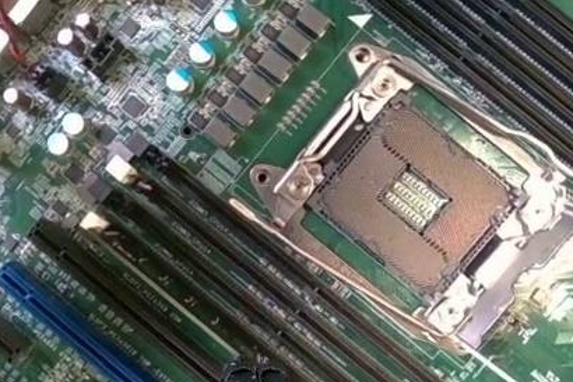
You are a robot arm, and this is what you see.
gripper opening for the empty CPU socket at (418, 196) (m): 0.06
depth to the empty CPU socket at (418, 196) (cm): 20
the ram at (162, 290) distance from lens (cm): 20
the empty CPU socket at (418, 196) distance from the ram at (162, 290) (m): 0.10
